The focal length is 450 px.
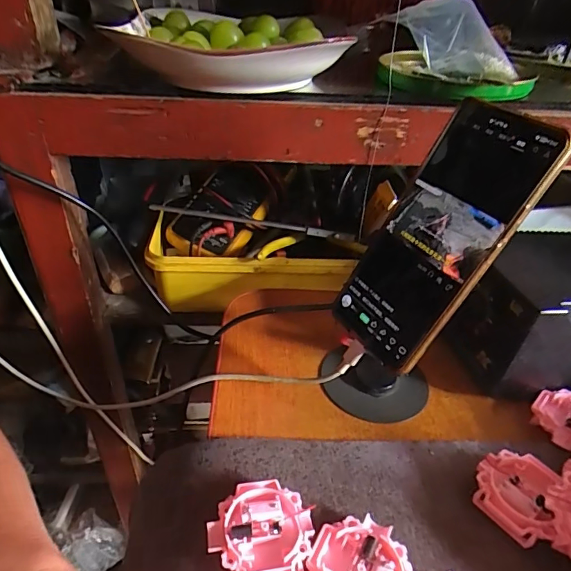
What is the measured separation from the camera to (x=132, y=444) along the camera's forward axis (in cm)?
60.4

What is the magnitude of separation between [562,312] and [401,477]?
0.149 metres

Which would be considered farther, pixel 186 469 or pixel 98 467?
pixel 98 467

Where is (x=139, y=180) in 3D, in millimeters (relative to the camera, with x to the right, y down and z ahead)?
(-204, -147, 621)

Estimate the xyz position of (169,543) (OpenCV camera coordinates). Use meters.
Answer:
(-0.064, 0.142, 0.244)

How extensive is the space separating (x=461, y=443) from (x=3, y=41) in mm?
438

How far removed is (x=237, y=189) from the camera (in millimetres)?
535

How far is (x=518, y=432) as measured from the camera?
0.328 m

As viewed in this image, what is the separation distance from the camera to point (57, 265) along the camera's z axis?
1.396 ft

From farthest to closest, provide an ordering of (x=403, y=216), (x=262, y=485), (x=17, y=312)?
(x=17, y=312)
(x=403, y=216)
(x=262, y=485)

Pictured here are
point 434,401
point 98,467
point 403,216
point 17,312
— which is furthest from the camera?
point 98,467

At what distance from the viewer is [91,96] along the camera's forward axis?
0.346 m

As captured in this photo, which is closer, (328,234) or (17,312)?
(328,234)

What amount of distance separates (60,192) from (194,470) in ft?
0.824

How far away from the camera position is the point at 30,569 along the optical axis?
189mm

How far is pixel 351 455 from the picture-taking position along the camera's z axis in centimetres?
29.8

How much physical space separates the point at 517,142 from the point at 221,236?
318mm

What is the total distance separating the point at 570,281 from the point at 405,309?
136 mm

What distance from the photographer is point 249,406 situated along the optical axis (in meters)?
0.330

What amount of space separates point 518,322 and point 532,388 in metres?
0.064

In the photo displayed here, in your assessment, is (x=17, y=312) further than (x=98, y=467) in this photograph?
No

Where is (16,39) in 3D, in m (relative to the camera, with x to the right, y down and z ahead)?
(-0.200, -0.183, 0.327)

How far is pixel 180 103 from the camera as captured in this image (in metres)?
0.355
